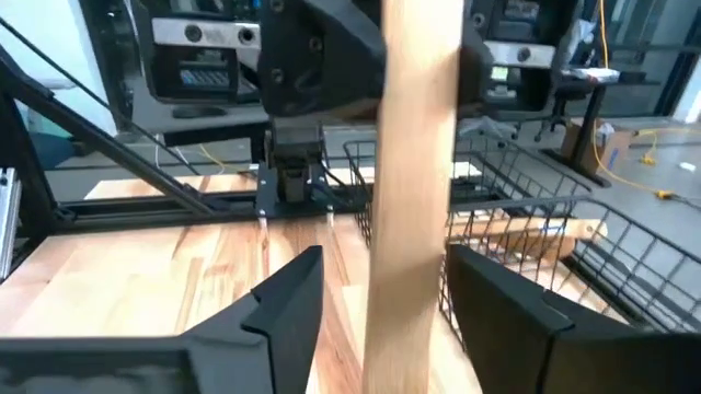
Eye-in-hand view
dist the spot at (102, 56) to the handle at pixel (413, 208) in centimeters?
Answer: 398.6
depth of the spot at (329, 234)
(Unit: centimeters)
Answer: 54.7
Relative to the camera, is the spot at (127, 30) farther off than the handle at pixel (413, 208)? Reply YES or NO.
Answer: YES.
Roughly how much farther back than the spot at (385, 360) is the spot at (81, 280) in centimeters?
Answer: 33.0
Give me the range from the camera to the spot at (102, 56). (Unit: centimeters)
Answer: 311.6
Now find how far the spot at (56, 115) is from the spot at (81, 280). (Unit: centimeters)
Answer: 21.3
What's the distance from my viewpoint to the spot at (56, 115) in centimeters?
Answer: 44.7
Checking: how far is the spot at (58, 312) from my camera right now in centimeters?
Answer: 39.1
